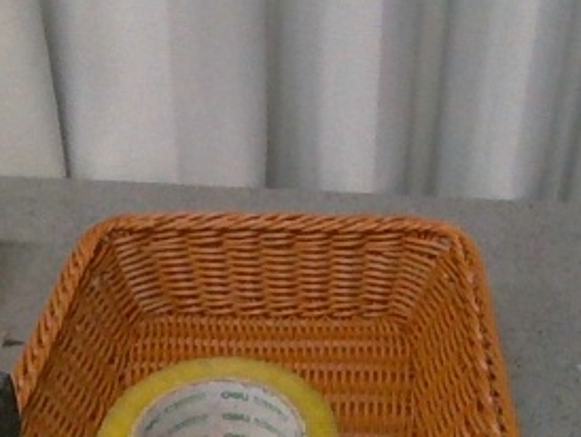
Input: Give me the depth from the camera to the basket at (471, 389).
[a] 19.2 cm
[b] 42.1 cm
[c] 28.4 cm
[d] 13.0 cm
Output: [b]
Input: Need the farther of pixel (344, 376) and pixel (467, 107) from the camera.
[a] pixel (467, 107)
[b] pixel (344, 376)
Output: [a]
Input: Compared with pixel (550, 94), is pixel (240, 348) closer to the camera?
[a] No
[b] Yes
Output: [b]
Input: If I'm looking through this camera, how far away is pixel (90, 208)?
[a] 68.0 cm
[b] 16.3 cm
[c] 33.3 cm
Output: [a]
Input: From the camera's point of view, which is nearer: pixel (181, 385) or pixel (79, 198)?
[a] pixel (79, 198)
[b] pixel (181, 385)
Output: [b]
